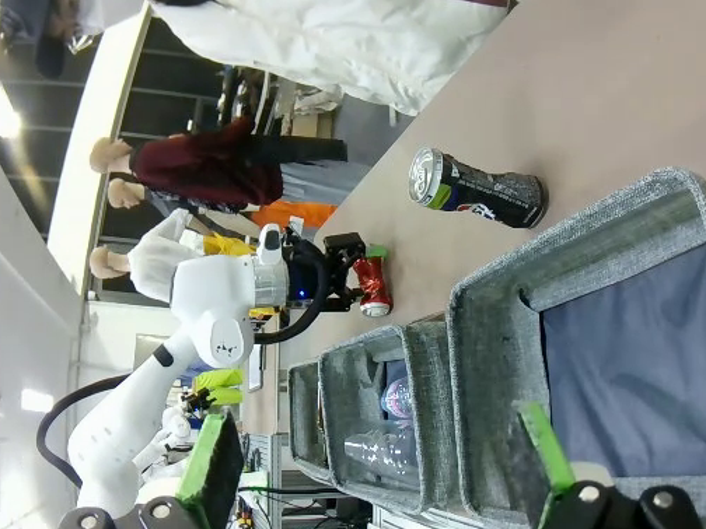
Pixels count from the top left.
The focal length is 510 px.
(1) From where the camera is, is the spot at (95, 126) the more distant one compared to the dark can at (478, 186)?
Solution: yes
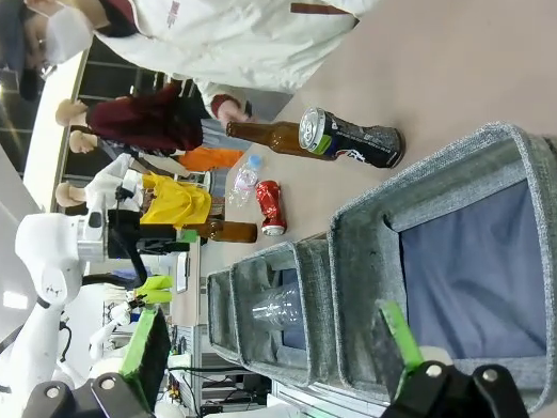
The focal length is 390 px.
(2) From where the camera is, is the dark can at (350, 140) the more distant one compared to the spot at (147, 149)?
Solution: no
